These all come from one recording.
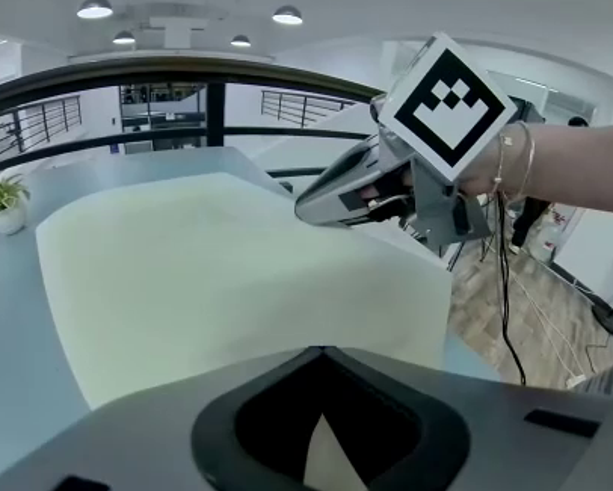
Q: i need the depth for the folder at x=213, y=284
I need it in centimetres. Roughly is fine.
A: 15cm.
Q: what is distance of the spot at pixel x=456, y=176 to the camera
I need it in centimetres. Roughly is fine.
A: 13cm.
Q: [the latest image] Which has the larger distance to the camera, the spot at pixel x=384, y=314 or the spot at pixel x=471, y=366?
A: The spot at pixel x=471, y=366.
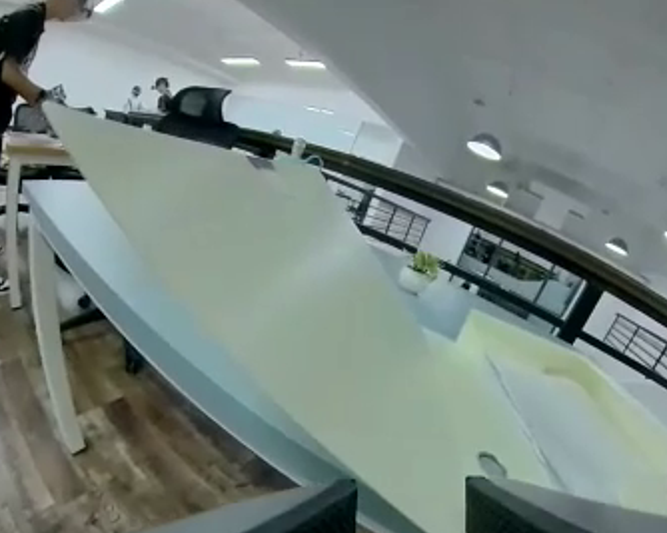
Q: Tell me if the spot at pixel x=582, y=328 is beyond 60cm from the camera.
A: Yes.
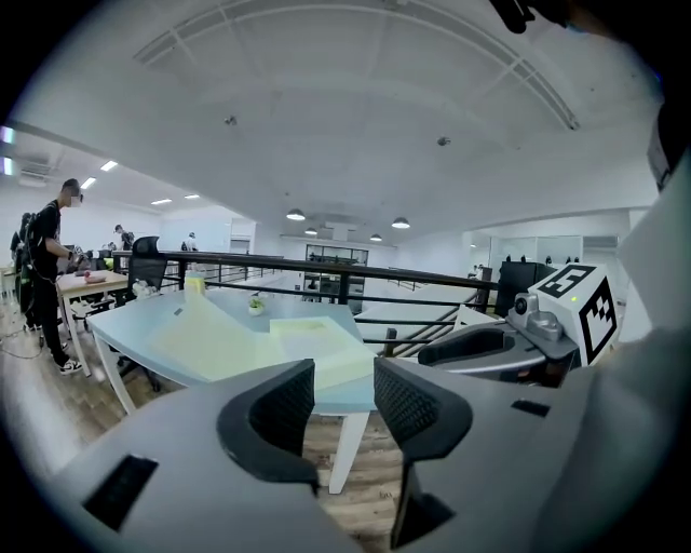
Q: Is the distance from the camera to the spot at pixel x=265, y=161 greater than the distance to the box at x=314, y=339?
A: Yes.
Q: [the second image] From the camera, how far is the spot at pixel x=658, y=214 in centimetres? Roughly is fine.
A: 330cm.
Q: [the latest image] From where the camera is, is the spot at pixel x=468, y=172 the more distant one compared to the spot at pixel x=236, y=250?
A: No.
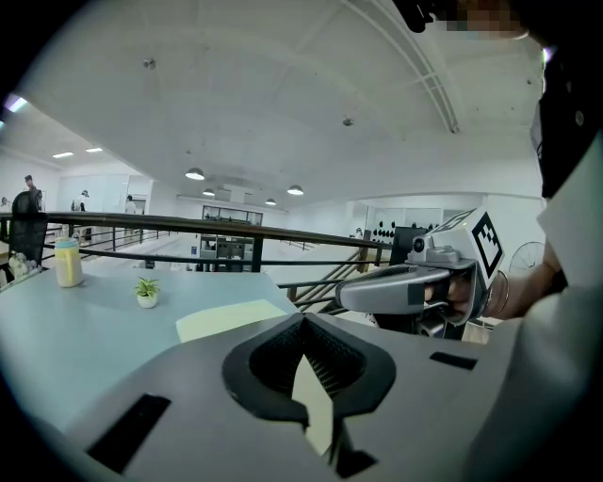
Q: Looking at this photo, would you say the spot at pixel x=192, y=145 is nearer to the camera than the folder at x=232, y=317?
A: No.
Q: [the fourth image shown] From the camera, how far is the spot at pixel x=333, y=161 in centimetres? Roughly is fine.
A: 400cm.
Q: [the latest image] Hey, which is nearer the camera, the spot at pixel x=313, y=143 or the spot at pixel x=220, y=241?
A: The spot at pixel x=313, y=143.
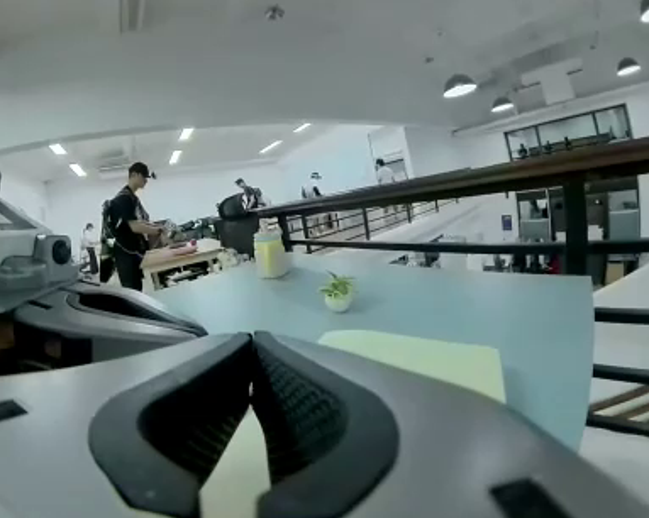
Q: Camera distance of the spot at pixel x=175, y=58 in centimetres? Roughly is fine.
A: 202cm.
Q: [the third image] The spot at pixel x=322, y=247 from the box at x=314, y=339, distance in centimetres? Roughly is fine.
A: 728cm.
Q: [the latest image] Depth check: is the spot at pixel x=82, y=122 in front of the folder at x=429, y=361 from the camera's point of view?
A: No.
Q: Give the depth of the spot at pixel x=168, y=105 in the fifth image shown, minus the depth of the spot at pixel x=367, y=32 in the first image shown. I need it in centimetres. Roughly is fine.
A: -101cm.
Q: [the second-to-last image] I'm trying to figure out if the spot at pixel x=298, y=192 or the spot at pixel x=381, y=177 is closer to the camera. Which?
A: The spot at pixel x=381, y=177.
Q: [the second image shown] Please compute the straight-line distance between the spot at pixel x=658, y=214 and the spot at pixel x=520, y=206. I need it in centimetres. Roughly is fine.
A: 300cm.
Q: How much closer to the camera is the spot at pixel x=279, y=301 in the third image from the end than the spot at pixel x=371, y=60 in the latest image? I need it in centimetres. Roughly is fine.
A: 266cm.
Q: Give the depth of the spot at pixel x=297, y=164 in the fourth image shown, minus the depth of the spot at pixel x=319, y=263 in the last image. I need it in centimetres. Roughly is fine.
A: 319cm.
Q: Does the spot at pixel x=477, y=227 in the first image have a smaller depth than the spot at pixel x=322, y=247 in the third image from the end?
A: Yes.
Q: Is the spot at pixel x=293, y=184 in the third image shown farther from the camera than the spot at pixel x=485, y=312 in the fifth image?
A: Yes.
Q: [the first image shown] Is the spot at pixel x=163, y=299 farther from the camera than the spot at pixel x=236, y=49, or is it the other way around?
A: The spot at pixel x=236, y=49.
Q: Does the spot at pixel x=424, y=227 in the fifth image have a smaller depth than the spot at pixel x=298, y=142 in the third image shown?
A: No.
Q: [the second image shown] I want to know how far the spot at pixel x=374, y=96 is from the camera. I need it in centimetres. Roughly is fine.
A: 404cm.
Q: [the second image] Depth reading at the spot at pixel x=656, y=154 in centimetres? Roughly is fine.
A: 256cm.
